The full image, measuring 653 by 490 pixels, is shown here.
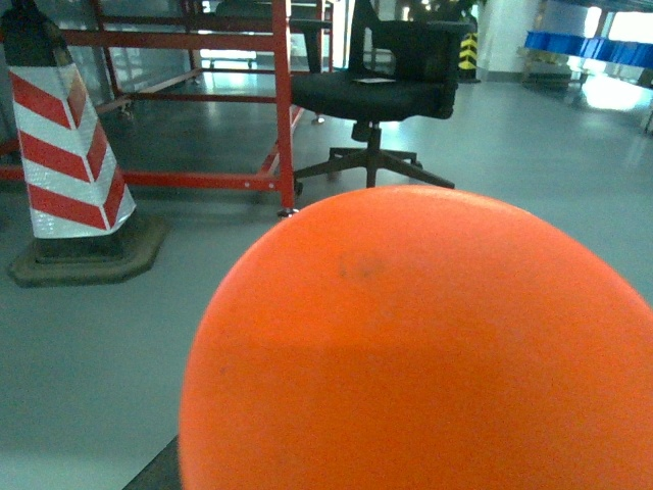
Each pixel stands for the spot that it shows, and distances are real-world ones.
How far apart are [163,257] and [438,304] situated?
126.2 centimetres

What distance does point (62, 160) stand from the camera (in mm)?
1027

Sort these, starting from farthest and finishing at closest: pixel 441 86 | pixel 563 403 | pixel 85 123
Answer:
pixel 441 86 → pixel 85 123 → pixel 563 403

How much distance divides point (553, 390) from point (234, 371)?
0.164ft

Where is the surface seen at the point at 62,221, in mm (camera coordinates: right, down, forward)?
(-713, -89, 1082)

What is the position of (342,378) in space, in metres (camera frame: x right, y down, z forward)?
(0.001, 0.019, 0.064)

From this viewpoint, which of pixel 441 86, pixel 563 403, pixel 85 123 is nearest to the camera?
pixel 563 403

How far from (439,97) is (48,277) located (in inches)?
48.99

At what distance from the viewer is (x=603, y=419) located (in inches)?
2.39

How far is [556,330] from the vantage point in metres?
0.07

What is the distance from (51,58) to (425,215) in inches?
46.47

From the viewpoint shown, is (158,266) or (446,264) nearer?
(446,264)

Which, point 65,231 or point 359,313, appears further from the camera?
point 65,231

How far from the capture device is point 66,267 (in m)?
1.10

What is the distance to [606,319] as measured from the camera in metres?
0.07

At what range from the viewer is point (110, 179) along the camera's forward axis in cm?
114.1

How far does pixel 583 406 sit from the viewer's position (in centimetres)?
6.1

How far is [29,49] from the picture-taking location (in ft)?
3.04

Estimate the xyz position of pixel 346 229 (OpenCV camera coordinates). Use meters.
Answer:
(0.002, -0.005, 0.080)

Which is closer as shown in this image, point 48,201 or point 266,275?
point 266,275

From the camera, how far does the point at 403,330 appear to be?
0.221 feet

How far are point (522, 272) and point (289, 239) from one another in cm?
4.3

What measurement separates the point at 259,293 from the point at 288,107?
1261mm
